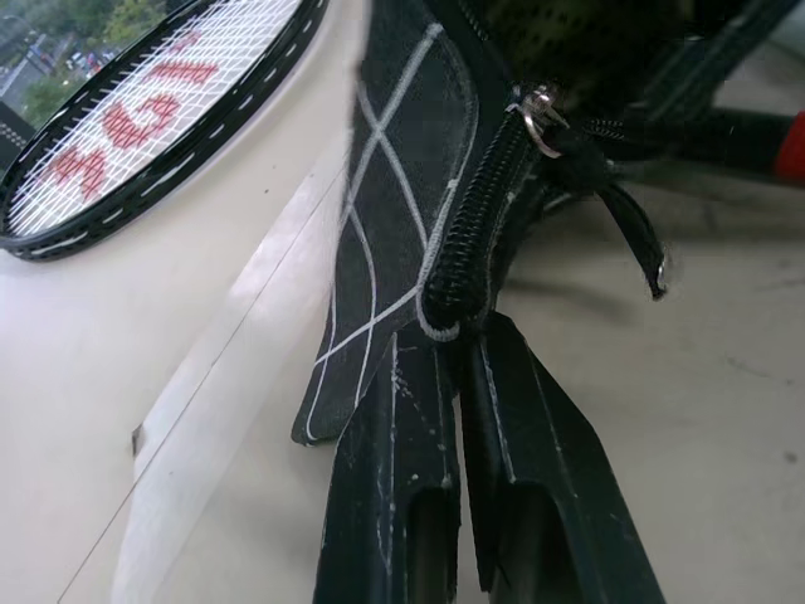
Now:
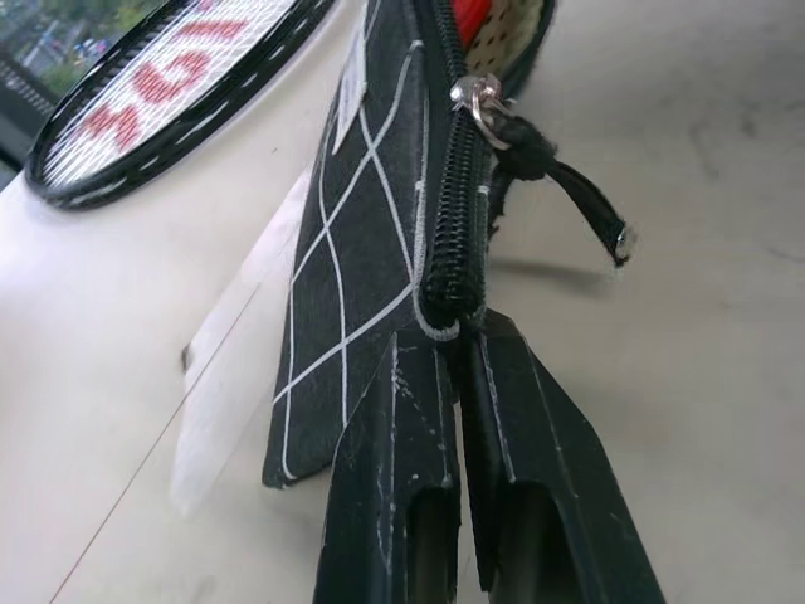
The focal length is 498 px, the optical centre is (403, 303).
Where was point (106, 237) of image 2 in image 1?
[66, 292]
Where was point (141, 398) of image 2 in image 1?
[89, 482]
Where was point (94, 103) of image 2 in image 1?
[63, 145]
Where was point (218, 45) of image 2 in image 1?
[189, 90]
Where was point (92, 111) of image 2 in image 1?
[60, 153]
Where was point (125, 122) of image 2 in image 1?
[91, 168]
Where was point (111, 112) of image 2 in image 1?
[78, 156]
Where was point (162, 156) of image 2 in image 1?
[126, 208]
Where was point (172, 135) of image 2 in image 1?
[138, 186]
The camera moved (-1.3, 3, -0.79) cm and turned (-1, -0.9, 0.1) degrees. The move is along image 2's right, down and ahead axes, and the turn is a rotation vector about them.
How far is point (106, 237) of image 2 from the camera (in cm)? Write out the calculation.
Same point in image 1: (66, 292)
Lens distortion: small
With the camera's turn undone = (66, 292) rotated by (1, 0.9, -0.1) degrees = (77, 284)
Shift in y = 284 - 237 = 47 px
Pixels from centre = 284 - 303 = -19 px
Depth = (focal length * move down - pixels from centre * move ahead) / shift = (498 * 3 - (-19) * (-0.79)) / 47 = (1494 - 15.01) / 47 = 1478.99 / 47 = 31.5 cm
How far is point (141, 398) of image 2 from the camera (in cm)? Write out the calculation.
Same point in image 1: (89, 482)
Lens distortion: small
With the camera's turn undone = (89, 482) rotated by (1, 0.9, -0.1) degrees = (102, 471)
Shift in y = 471 - 398 = 73 px
Pixels from centre = 471 - 303 = 168 px
Depth = (focal length * move down - pixels from centre * move ahead) / shift = (498 * 3 - 168 * (-0.79)) / 73 = (1494 - (-132.72)) / 73 = 1626.72 / 73 = 22.3 cm
